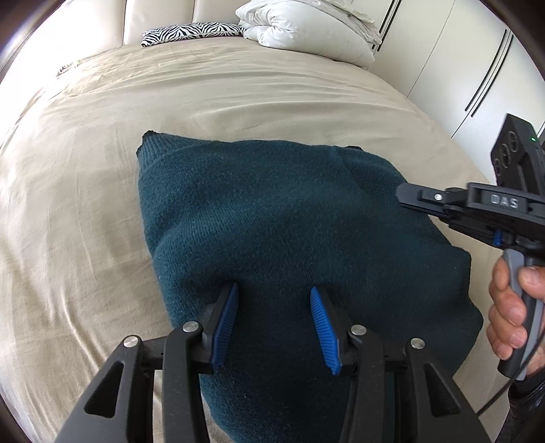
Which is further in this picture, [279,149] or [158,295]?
[279,149]

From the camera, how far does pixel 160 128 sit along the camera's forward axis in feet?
0.625

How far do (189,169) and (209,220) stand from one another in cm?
4.4

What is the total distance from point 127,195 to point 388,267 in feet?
0.710

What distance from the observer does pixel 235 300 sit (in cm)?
10.1

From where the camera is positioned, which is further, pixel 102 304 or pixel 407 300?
pixel 407 300

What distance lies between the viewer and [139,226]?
5.27 inches

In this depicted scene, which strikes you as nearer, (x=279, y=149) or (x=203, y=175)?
(x=203, y=175)

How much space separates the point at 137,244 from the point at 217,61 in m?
0.531

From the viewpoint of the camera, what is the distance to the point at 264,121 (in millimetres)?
233

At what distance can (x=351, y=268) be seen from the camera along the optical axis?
0.128 m

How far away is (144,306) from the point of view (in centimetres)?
10.9

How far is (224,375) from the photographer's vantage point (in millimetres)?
87

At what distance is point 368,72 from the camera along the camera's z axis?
2.526 feet

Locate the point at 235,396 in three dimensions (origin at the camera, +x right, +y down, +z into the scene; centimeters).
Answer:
(-2.0, 8.4, 8.1)

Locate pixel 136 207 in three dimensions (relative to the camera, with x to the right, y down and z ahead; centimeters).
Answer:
(-11.0, -2.1, 14.0)

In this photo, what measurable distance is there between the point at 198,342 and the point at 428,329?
0.172m

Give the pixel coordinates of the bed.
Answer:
(85, 204)
